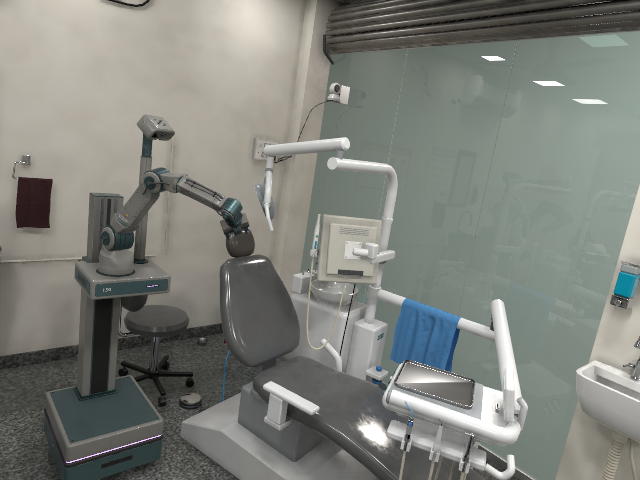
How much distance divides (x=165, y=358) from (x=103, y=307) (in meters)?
1.000

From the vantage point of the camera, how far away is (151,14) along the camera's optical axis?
116.59 inches

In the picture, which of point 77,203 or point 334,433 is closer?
point 334,433

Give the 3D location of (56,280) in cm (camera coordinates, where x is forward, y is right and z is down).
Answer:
(299.3, -171.4, 26.3)

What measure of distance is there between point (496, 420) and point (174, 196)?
2.657 m

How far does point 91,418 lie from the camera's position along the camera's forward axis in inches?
86.06

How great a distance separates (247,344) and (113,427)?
0.718 metres

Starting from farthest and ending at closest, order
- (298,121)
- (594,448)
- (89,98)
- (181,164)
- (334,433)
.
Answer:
1. (298,121)
2. (181,164)
3. (89,98)
4. (594,448)
5. (334,433)

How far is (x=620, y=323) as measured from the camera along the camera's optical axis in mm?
2079

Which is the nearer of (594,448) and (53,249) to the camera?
(594,448)

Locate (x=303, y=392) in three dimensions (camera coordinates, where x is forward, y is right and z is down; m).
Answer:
(2.144, -0.077, 0.710)

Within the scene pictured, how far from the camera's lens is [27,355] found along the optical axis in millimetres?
2984

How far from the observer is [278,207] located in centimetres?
397.5

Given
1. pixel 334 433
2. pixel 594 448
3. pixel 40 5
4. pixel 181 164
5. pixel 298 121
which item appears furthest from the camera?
pixel 298 121

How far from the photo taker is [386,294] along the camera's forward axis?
2522 millimetres

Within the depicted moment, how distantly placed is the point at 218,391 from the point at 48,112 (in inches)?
79.38

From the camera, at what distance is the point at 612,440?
198.1 cm

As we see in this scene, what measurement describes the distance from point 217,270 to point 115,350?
4.696 feet

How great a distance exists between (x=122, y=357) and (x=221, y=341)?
0.771 m

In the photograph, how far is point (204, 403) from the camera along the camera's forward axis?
287.4 centimetres

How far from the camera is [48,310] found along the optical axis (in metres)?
3.007

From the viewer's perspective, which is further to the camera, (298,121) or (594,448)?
(298,121)

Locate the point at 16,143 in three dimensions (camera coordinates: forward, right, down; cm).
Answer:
(267.5, -176.4, -56.1)
